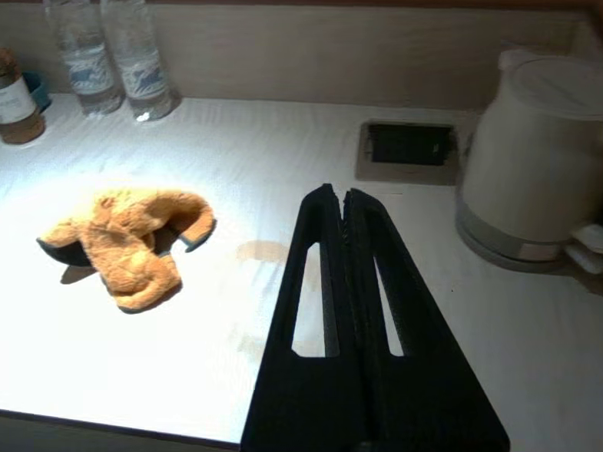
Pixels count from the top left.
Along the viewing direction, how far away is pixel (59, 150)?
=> about 28.7 inches
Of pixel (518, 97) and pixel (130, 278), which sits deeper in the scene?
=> pixel (130, 278)
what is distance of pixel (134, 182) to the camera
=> about 26.1 inches
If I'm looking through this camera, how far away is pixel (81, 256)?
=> about 21.5 inches
